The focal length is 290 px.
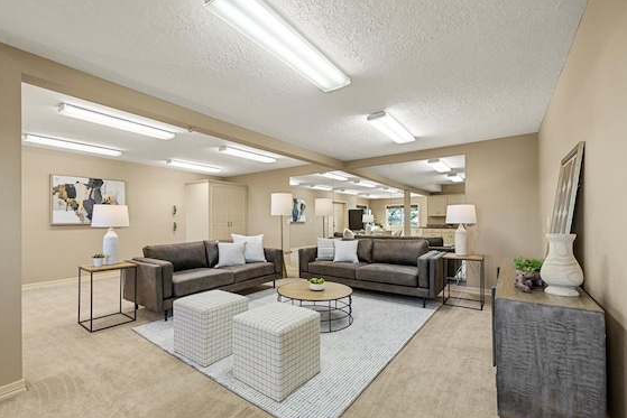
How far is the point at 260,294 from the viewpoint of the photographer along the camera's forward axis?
4439mm

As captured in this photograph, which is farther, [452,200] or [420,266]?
[452,200]

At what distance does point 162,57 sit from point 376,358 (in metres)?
3.00

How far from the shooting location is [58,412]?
66.7 inches

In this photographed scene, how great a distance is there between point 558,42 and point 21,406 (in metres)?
4.40

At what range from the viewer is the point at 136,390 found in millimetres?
1936

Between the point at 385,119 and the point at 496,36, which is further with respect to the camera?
the point at 385,119

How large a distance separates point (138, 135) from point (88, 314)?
2569 millimetres

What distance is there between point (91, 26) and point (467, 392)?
3517mm

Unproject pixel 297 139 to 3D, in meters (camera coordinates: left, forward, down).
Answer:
(0.26, 4.58, -1.07)

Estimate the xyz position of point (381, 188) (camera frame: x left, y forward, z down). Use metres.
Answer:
(-2.10, 9.22, -0.60)

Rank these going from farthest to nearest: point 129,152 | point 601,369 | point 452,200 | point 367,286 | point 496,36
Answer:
point 452,200 → point 129,152 → point 367,286 → point 496,36 → point 601,369

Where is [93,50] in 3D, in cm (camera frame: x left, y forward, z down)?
(164, 213, -117)

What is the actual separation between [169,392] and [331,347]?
1.36 meters

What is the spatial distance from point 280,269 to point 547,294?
3.93 metres

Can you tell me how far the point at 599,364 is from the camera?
4.04 feet

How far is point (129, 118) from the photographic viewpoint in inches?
137

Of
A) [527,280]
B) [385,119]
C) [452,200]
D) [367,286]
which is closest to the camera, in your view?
[527,280]

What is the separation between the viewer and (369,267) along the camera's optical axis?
442 cm

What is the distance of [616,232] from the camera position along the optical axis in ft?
4.40

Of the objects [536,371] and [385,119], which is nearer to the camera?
[536,371]

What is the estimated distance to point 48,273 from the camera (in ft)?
16.1

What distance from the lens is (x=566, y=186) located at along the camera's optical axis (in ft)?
7.00
